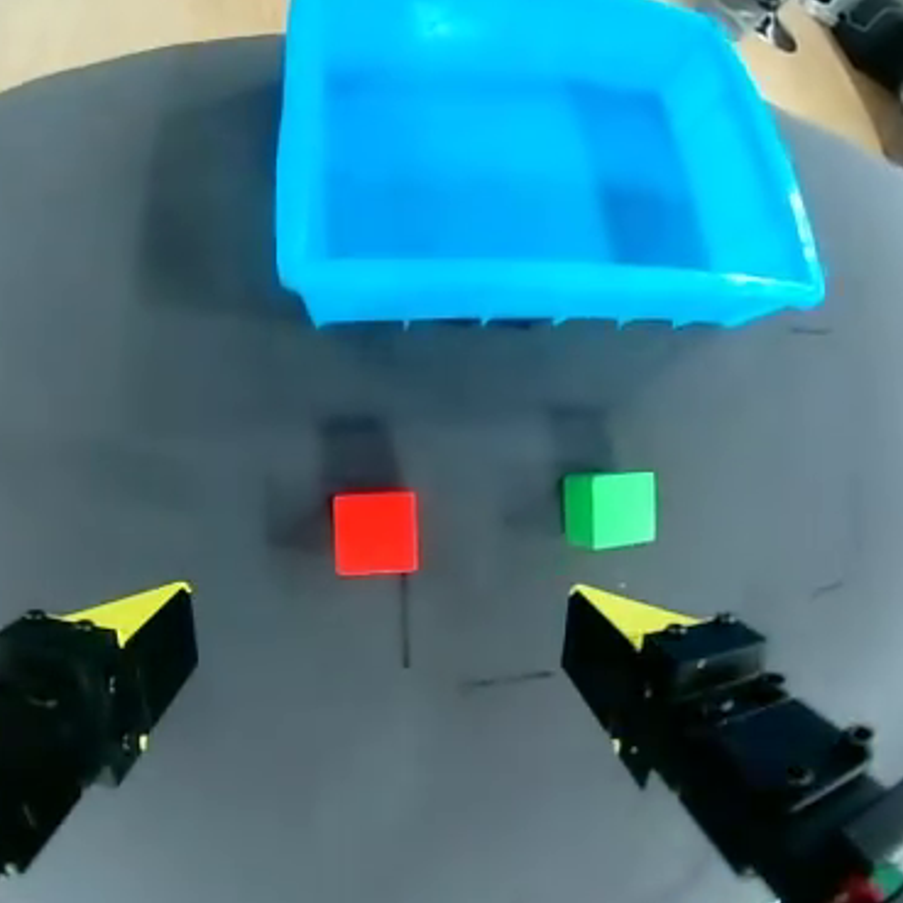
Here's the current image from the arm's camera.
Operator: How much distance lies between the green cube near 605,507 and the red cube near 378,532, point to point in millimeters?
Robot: 89 mm
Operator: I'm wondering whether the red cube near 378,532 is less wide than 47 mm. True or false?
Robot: true
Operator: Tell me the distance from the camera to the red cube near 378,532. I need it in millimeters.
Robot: 181 mm
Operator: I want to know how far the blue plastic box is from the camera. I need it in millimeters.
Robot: 231 mm
